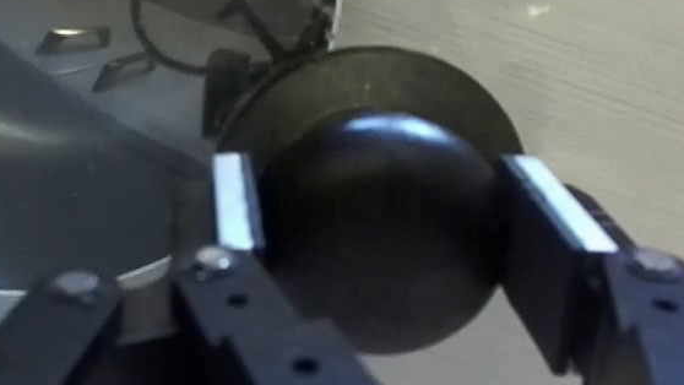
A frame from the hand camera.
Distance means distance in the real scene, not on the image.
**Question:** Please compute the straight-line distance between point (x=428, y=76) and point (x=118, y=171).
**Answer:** approximately 3.5 in

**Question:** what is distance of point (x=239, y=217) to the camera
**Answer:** approximately 5.5 in

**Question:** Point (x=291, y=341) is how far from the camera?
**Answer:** approximately 4.0 in

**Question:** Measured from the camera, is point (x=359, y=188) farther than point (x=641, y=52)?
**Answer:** no

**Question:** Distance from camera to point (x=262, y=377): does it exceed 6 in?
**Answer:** no

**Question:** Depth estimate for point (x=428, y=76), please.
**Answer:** approximately 6.8 in

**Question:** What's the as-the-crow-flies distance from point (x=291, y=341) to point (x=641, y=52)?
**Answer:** approximately 13.9 in

